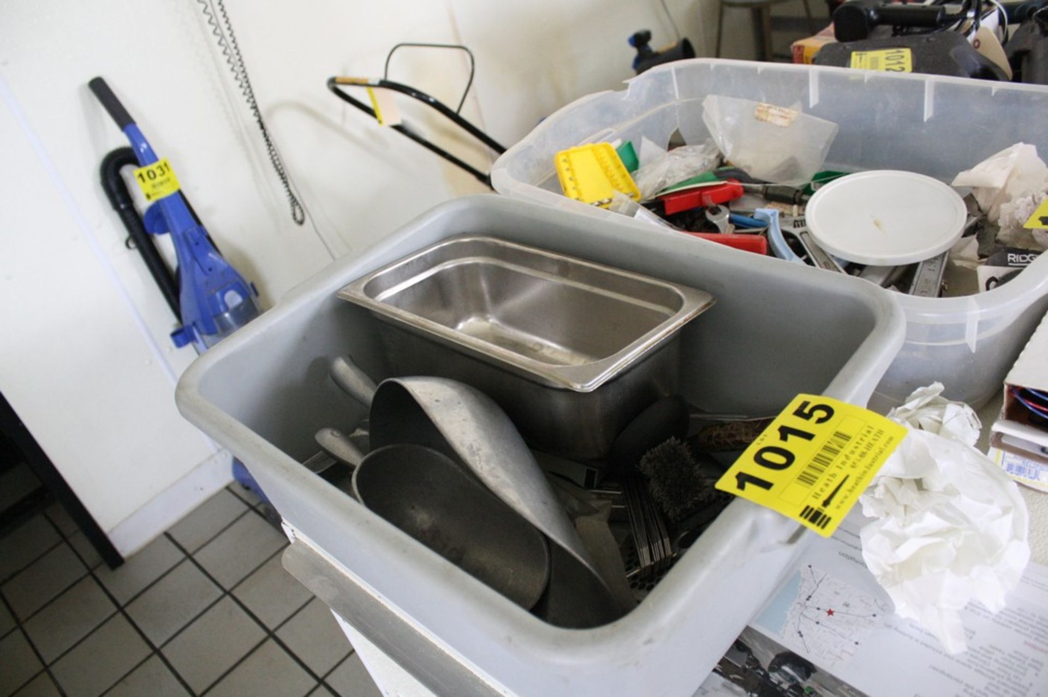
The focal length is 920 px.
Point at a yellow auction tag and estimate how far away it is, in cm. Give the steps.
Location: (813, 461)
Edge pixels: (723, 490), (901, 426)
Size in the image = sqrt((901 - 723)^2 + (490 - 426)^2) = 189 px
True size: about 13.5 cm
Distance = focal length * true size / size in the image = 920 * 13.5 / 189 = 65.7 cm
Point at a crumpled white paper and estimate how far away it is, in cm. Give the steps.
Location: (943, 520)
Edge pixels: (930, 386), (956, 652)
Size in the image = sqrt((956 - 930)^2 + (652 - 386)^2) = 267 px
True size: about 20.9 cm
Distance = focal length * true size / size in the image = 920 * 20.9 / 267 = 72.0 cm
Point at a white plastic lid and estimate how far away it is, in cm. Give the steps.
Location: (887, 218)
Edge pixels: (805, 218), (966, 216)
Size in the image = sqrt((966 - 805)^2 + (218 - 216)^2) = 161 px
True size: about 17.2 cm
Distance = focal length * true size / size in the image = 920 * 17.2 / 161 = 98.3 cm
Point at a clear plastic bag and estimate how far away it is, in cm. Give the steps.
Location: (768, 138)
Edge pixels: (702, 115), (825, 158)
Size in the image = sqrt((825 - 702)^2 + (158 - 115)^2) = 130 px
True size: about 17.3 cm
Distance = focal length * true size / size in the image = 920 * 17.3 / 130 = 122.4 cm
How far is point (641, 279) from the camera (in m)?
0.886
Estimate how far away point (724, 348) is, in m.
0.888
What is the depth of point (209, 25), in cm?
150.4
